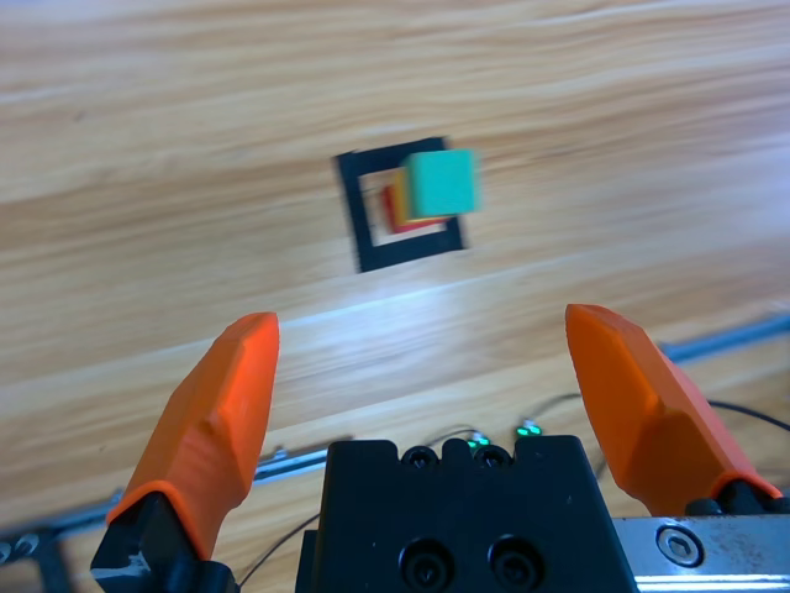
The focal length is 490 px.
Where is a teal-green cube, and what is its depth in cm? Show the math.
Location: (442, 178)
Endpoints: (408, 186), (477, 180)
Span in pixels = √((477 - 408)² + (186 - 180)²) = 69 px
Real span ≈ 4.9 cm
Depth = focal length × real span / span in pixels = 490 × 4.9 / 69 = 34.8 cm
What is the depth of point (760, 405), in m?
0.50
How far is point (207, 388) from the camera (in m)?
0.10
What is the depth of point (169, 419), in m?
0.09
